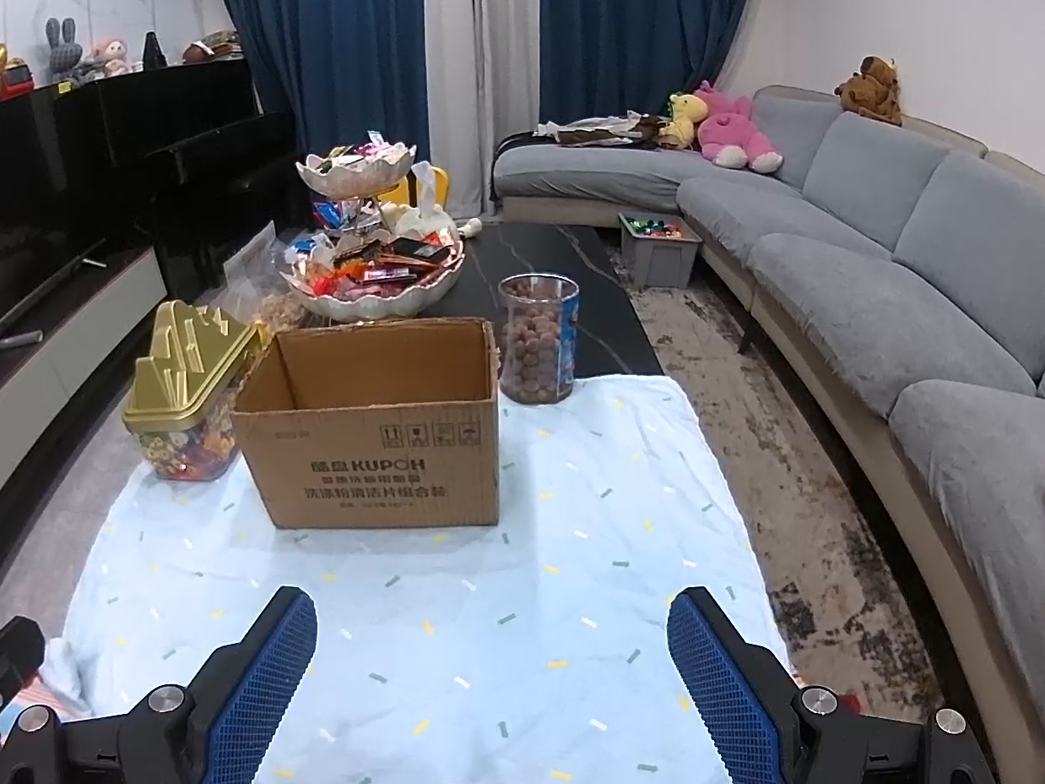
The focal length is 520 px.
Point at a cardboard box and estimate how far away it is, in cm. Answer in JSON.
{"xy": [360, 426], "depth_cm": 41.5}
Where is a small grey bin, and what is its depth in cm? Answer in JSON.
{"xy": [655, 262], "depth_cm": 177.3}
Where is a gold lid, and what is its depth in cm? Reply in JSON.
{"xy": [196, 342], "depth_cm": 53.8}
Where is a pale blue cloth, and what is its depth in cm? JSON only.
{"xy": [491, 689], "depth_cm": 37.7}
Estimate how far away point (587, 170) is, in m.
1.827
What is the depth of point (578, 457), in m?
0.575
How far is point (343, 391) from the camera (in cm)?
56.5
